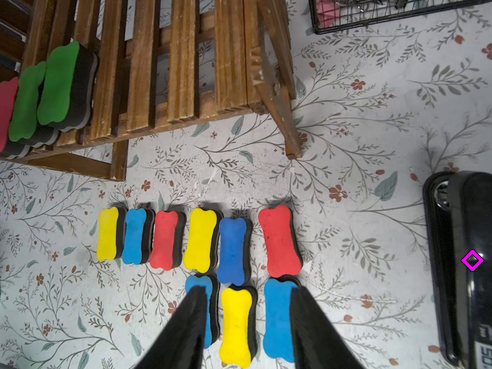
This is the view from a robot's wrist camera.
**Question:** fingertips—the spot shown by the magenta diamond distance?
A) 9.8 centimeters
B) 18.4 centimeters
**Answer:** B

